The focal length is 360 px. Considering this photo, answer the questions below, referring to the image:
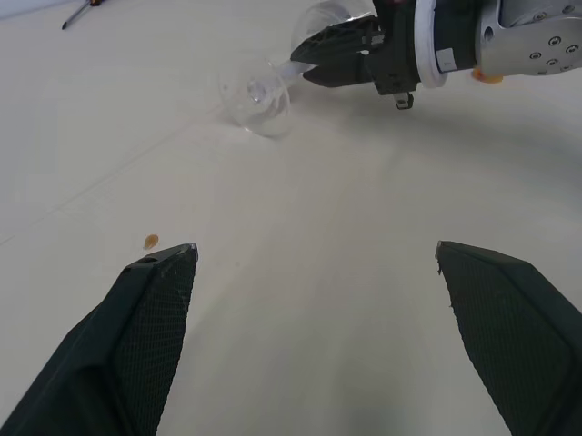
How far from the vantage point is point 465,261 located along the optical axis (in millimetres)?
88

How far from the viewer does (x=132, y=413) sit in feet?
0.205

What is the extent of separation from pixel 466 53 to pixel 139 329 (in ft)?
0.812

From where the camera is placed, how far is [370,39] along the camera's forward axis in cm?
24.3

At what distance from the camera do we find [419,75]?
0.244 meters

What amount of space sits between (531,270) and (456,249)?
22 mm

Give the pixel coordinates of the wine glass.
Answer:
[256, 94]

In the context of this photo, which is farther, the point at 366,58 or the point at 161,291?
the point at 366,58

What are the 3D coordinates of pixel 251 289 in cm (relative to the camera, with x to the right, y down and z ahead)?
(-2.6, 4.2, 21.5)

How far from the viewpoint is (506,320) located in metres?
0.072

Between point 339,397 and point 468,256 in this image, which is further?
point 339,397

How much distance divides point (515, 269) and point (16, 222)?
313 mm

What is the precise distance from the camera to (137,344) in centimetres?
6.5

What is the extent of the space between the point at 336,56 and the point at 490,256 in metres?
0.226

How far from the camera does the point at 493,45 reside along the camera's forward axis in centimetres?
21.5

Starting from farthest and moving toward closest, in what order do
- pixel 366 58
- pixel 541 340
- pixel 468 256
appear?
1. pixel 366 58
2. pixel 468 256
3. pixel 541 340

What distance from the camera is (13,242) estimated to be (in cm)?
24.5

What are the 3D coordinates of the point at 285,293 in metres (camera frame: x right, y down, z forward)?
(-0.005, 0.045, 0.212)
